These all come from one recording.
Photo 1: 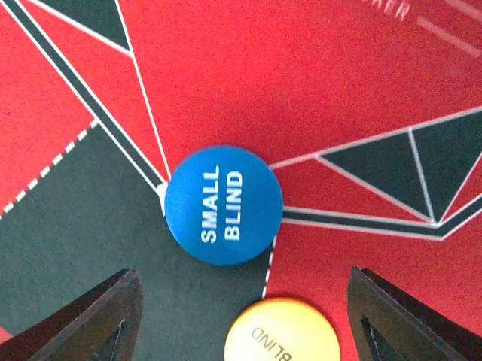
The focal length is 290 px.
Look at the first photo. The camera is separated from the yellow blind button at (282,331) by 12.2 centimetres.
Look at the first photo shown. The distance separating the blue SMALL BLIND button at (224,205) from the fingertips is 3.5 centimetres.
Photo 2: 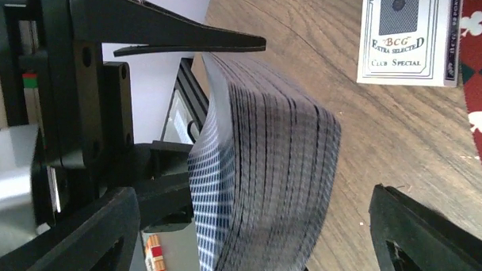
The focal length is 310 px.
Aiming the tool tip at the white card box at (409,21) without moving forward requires 10.4 centimetres to the right and 2.7 centimetres up.
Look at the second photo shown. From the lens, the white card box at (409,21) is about 20.6 centimetres away.
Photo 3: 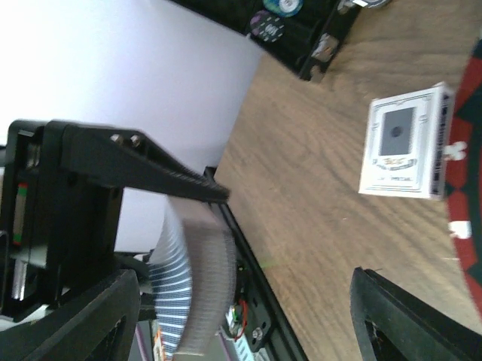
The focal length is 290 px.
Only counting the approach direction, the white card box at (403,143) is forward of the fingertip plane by 16.7 centimetres.
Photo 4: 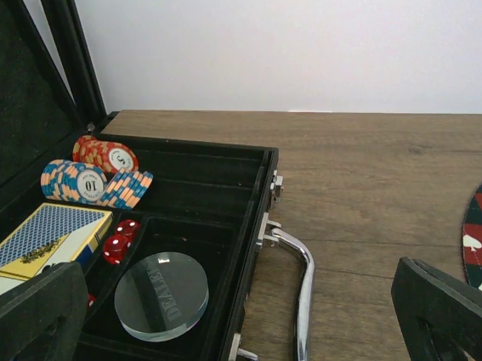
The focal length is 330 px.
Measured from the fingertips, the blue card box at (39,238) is 21.1 centimetres away.
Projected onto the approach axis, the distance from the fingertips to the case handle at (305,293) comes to 8.5 centimetres.
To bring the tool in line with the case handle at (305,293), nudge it right.
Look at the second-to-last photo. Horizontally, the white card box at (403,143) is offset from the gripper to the right.
